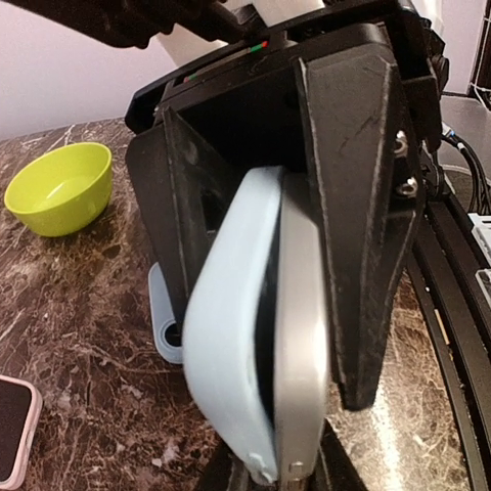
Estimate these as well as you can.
Centering the tool tip on the green bowl located at (39, 191) calls for a sideways translation of 24.0 cm left.
Along the camera's viewing axis, the green bowl located at (39, 191) is 30.2 cm out.
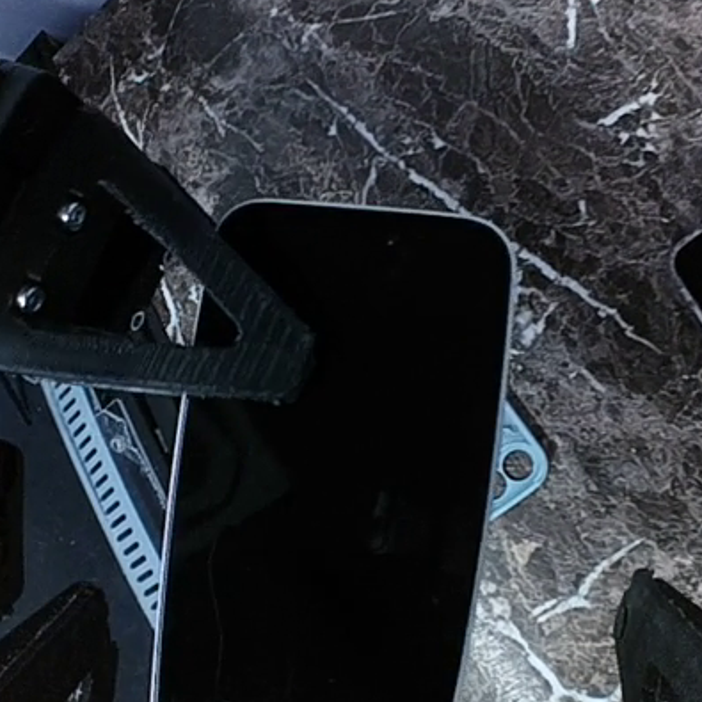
Centering the tool tip on the dark phone located at (324, 535) calls for a sideways translation of 1.0 cm left.
Along the camera's viewing axis, the dark phone located at (324, 535) is 12.7 cm out.
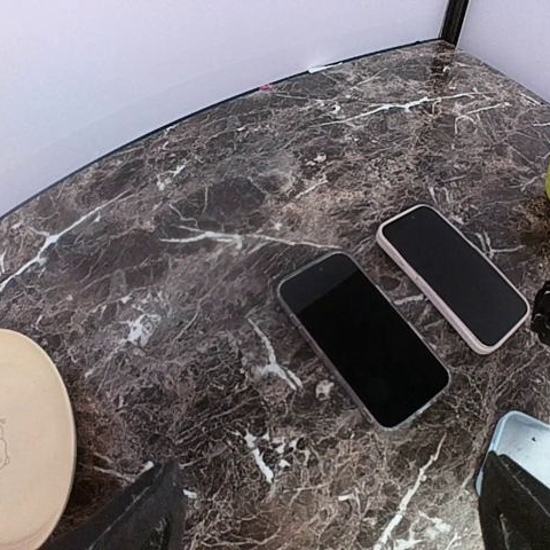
Centering the tool tip on the phone located at (387, 369) calls for a sideways translation of 4.4 cm right.
Along the camera's viewing axis, the phone located at (387, 369) is 28.7 cm out.
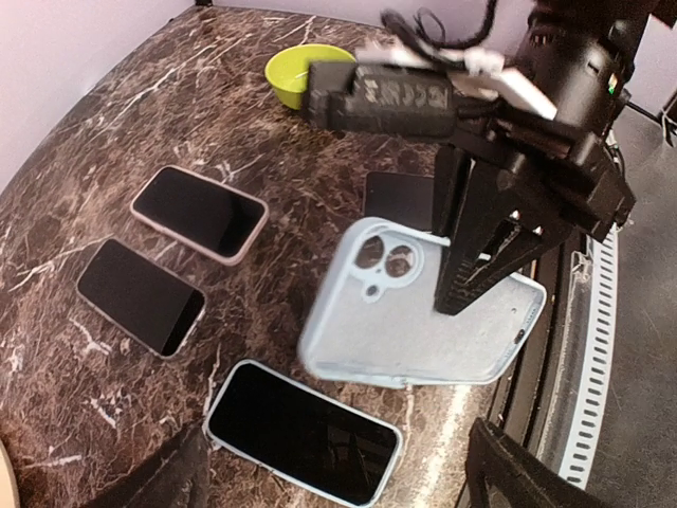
Centering the tool tip on the phone case located at (245, 362) calls for a sideways translation of 7.3 cm left.
Along the camera's viewing axis, the phone case located at (245, 362) is 28.6 cm out.
